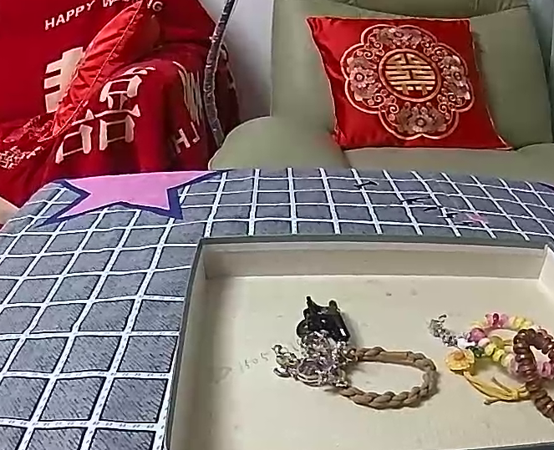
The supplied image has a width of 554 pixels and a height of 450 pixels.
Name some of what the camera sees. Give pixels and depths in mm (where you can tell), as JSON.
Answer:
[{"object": "green armchair", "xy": [406, 75], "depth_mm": 1151}, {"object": "pastel bead bracelet", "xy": [485, 338]}, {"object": "brown spiral hair tie", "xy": [552, 376]}, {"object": "braided tan bracelet", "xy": [389, 380]}, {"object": "silver chain", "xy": [310, 363]}]

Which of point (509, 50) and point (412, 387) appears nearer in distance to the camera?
point (412, 387)

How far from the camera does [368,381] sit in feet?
0.940

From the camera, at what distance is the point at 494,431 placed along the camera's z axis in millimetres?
252

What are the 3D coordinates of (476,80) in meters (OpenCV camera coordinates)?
(0.489, -0.384, 1.191)

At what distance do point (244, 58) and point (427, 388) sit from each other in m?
1.604

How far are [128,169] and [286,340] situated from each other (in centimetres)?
78.3

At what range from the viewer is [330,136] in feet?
3.796

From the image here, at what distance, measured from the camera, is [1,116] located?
1.482 metres

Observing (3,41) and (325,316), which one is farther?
(3,41)

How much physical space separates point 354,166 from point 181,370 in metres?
0.830

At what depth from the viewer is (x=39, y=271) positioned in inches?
16.66

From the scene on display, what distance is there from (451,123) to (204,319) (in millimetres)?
955

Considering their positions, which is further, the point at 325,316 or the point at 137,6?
the point at 137,6

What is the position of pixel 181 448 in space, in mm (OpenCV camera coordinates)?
(-45, 105, 224)

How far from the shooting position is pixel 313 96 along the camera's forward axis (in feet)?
4.130

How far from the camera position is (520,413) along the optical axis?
263 millimetres

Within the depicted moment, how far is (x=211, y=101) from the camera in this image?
1.035 meters
